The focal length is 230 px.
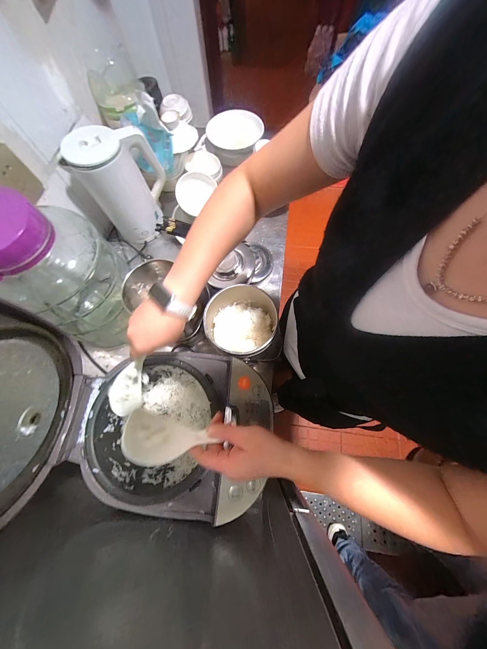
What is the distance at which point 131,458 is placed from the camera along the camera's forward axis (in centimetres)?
25.2

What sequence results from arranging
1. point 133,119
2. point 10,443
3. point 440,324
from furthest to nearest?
point 133,119, point 10,443, point 440,324

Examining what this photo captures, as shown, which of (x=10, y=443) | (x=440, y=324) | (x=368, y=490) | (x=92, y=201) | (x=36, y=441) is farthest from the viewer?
(x=92, y=201)

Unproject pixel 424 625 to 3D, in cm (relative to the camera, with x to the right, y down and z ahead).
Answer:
(46.6, 77.4, 58.0)

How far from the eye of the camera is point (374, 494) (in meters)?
0.251

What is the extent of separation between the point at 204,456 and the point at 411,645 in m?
0.850

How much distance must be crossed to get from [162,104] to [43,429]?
945 millimetres

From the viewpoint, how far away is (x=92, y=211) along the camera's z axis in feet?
2.243

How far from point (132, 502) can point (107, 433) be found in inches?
5.39

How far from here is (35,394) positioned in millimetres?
316

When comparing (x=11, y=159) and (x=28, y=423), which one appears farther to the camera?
(x=11, y=159)

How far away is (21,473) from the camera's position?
30.4 cm

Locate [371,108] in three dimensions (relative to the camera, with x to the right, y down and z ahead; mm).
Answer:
(103, -174, 181)

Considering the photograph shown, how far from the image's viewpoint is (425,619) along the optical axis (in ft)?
1.907

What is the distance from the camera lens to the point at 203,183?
65.8cm

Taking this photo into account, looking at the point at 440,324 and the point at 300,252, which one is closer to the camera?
the point at 440,324

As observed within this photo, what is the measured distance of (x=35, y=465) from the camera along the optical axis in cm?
32.6

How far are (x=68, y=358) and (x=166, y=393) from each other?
20.3 centimetres

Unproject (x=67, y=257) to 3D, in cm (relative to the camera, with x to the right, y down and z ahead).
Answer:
(-43.4, -16.7, 55.7)

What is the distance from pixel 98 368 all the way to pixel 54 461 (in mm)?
282

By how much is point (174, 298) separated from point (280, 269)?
18.29 inches

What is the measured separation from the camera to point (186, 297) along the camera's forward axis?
311mm

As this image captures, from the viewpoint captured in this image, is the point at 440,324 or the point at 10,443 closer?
the point at 440,324
